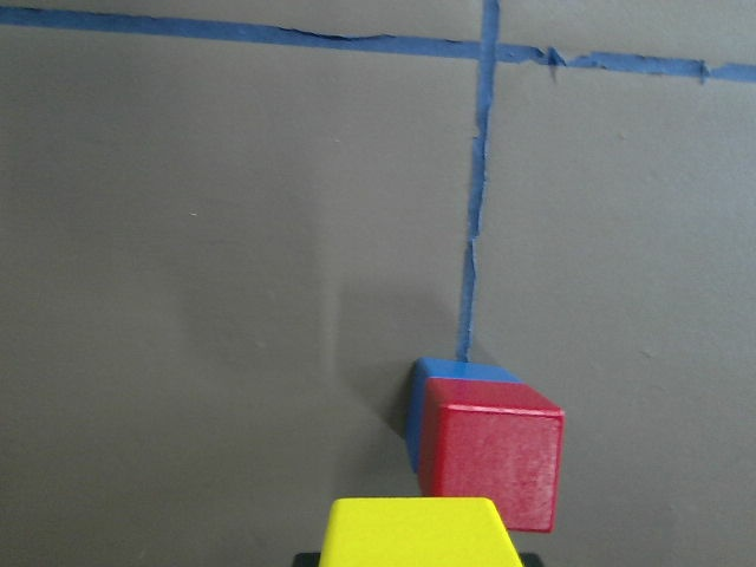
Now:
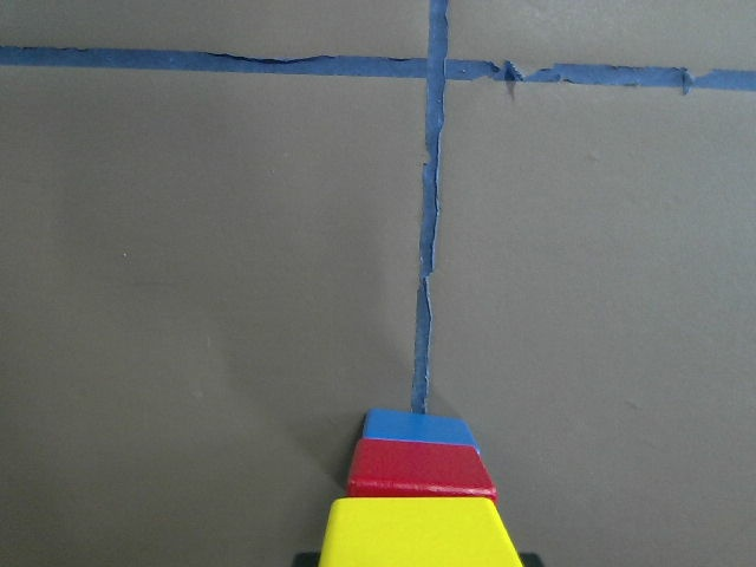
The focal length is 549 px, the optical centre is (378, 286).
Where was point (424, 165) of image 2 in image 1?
[474, 139]
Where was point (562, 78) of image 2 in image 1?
[599, 65]
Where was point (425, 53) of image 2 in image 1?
[478, 37]
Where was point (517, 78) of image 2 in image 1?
[560, 63]
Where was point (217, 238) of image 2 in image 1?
[284, 200]
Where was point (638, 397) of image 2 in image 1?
[652, 348]
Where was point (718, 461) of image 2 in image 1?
[716, 404]
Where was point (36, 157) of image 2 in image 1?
[110, 119]
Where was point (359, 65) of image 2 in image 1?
[417, 45]
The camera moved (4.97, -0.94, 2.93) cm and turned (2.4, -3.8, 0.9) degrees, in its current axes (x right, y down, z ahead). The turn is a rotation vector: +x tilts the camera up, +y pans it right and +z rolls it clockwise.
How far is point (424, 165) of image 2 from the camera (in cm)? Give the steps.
Same point in image 1: (474, 139)
Lens distortion: small
Corrected for the turn = (474, 139) rotated by (-2.4, 3.8, -0.9) degrees = (509, 160)
Disparity in x = 509 - 424 = 85 px
Pixels from centre = 509 - 378 = 131 px
Depth = (focal length * move right - pixels from centre * move ahead) / disparity = (549 * 4.97 - 131 * 2.93) / 85 = (2728.53 - 383.83) / 85 = 2344.7 / 85 = 27.6 cm
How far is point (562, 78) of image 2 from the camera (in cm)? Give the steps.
Same point in image 1: (599, 65)
Lens distortion: small
Corrected for the turn = (599, 65) rotated by (-2.4, 3.8, -0.9) degrees = (635, 82)
Disparity in x = 635 - 562 = 73 px
Pixels from centre = 635 - 378 = 257 px
Depth = (focal length * move right - pixels from centre * move ahead) / disparity = (549 * 4.97 - 257 * 2.93) / 73 = (2728.53 - 753.01) / 73 = 1975.52 / 73 = 27.1 cm
